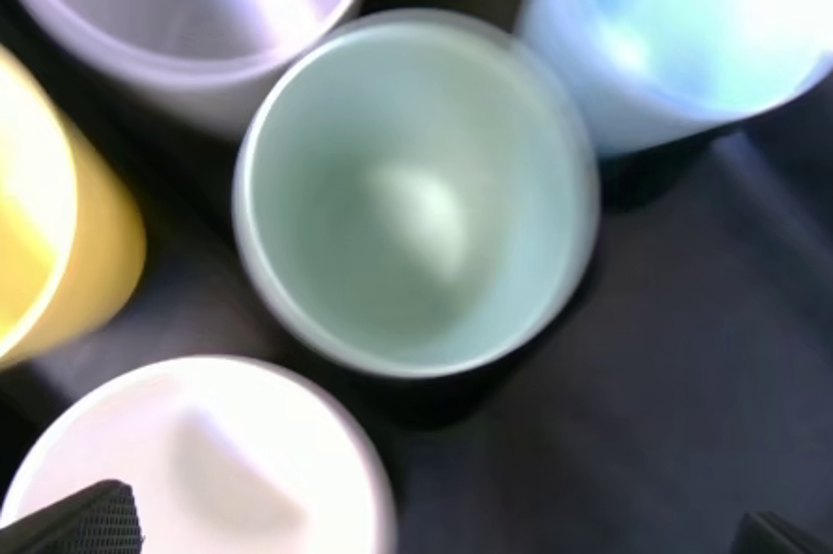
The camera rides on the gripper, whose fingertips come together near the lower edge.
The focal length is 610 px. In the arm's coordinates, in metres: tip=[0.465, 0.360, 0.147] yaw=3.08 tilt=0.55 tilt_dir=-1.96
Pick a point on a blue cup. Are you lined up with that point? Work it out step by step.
Blue cup: at (678, 49)
Where the gripper would land: (368, 418)
Gap right in the image ~ 0.071 m
Gap up in the image ~ 0.107 m
Image right, in the arm's axes = (cos(yaw), sin(yaw)) = (cos(3.08), sin(3.08)) = (-0.998, 0.062)
Image up, in the arm's axes = (-sin(yaw), cos(yaw)) = (-0.062, -0.998)
Move = gap right * image right + gap up * image up = 0.071 * (-0.998, 0.062) + 0.107 * (-0.062, -0.998) = (-0.077, -0.102) m
Goal = tip + move = (0.465, 0.360) + (-0.077, -0.102) = (0.388, 0.258) m
Distance to move = sqrt((-0.077)**2 + (-0.102)**2) = 0.128 m
Lined up (within 0.02 m)? 0.128 >= 0.02, so no
